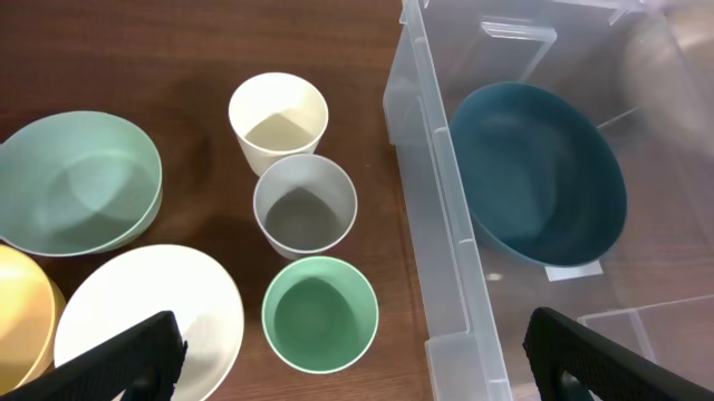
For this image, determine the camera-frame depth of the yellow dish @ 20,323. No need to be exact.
11 inches from the camera.
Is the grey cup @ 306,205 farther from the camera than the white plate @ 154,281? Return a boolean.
True
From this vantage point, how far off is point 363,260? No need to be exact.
Depth: 14 inches.
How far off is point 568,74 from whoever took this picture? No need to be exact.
It's 17 inches away.
